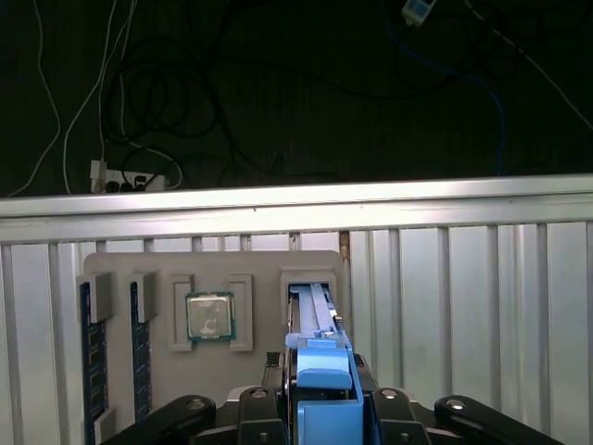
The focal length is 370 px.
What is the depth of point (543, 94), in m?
1.112
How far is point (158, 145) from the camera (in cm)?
113.4
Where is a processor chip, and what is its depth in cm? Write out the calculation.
Position in the image: (208, 310)
Endpoints: (208, 293), (211, 338)
Size in the image = sqrt((211 - 208)**2 + (338 - 293)**2) = 45 px
Physical size ~ 3.5 cm
Distance = focal length * physical size / size in the image = 370 * 3.5 / 45 = 28.8 cm
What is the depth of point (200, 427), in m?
0.099
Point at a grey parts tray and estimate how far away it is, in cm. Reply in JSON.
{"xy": [208, 368], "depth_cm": 29.4}
